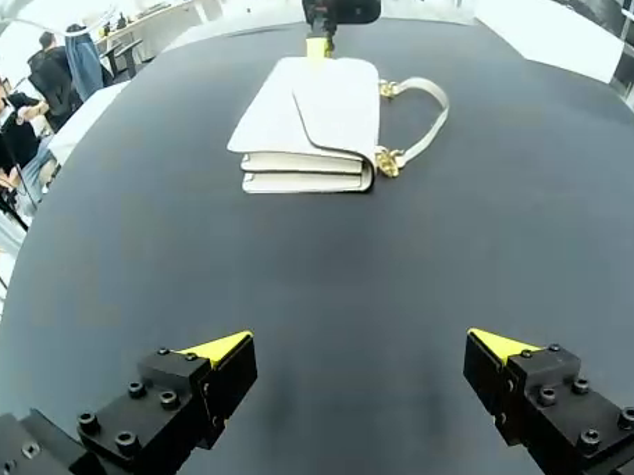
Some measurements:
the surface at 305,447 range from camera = 163 mm
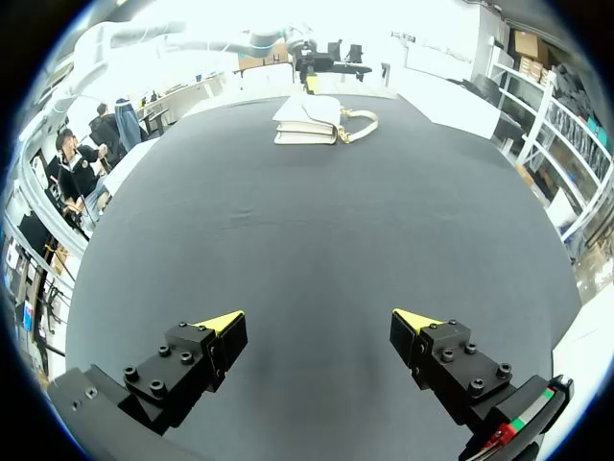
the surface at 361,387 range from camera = 156 mm
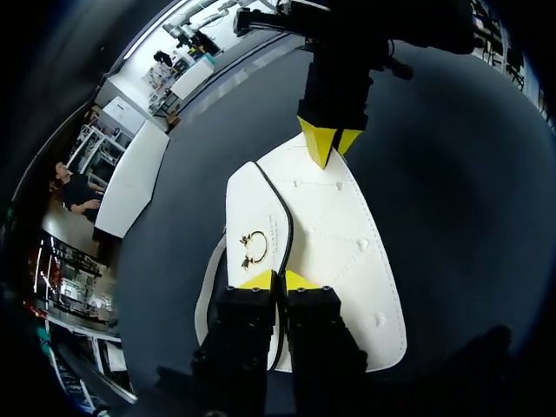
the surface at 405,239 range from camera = 136 mm
